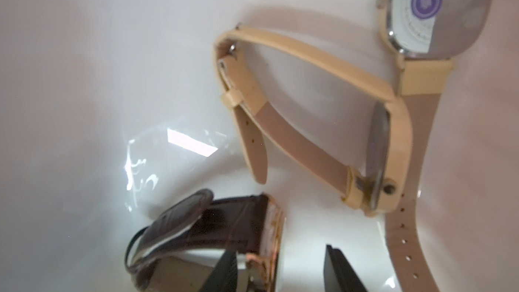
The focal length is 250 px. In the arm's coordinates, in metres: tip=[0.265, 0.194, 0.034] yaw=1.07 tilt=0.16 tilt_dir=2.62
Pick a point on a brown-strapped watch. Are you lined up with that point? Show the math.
Brown-strapped watch: pixel (218, 219)
Spot straight below the gripper: (286, 221)
Gap right in the picture ≈ -0.025 m
Gap up in the picture ≈ 0.017 m
Picture right, in the arm's axes = (cos(yaw), sin(yaw)) = (cos(1.07), sin(1.07)) = (0.480, 0.877)
Picture up, in the arm's axes = (-sin(yaw), cos(yaw)) = (-0.877, 0.480)
Move = gap right × picture right + gap up × picture up = -0.025 × (0.480, 0.877) + 0.017 × (-0.877, 0.480) = (-0.027, -0.014) m
Goal = tip + move = (0.265, 0.194) + (-0.027, -0.014) = (0.238, 0.180) m
Length of the move = √((-0.027)² + (-0.014)²) = 0.030 m
Lined up (within 0.02 m)? 0.030 ≥ 0.02, so no
